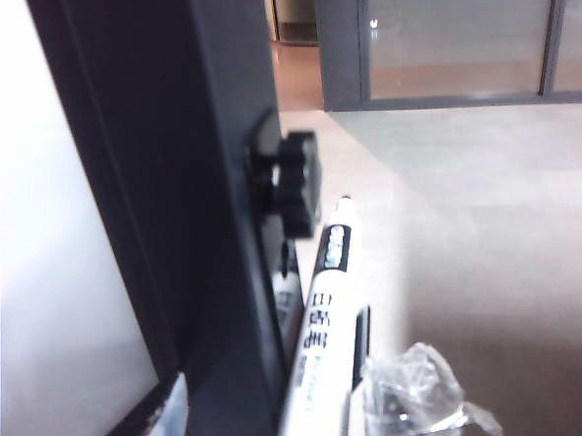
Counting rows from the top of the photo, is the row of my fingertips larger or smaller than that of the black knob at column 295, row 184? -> Larger
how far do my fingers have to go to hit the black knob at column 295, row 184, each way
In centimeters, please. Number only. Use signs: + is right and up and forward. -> 0.4, 3.9, 1.2
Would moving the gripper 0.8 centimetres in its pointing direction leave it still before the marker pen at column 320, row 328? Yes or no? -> Yes
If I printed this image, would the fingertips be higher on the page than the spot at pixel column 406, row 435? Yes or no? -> Yes
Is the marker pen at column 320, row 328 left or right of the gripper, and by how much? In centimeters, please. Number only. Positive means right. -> 0.9
